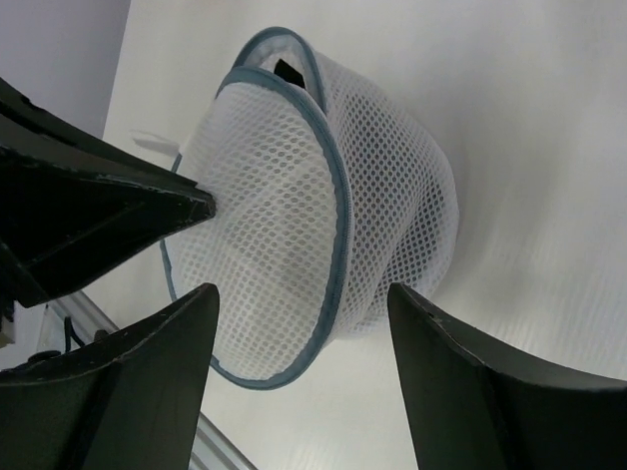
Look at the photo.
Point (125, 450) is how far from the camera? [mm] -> Close to 73 millimetres.
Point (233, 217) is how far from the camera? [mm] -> Close to 187 millimetres.
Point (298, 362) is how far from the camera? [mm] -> Close to 178 millimetres.
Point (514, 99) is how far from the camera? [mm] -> Close to 249 millimetres.
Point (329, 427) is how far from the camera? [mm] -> Close to 320 millimetres.
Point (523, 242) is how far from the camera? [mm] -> Close to 242 millimetres.
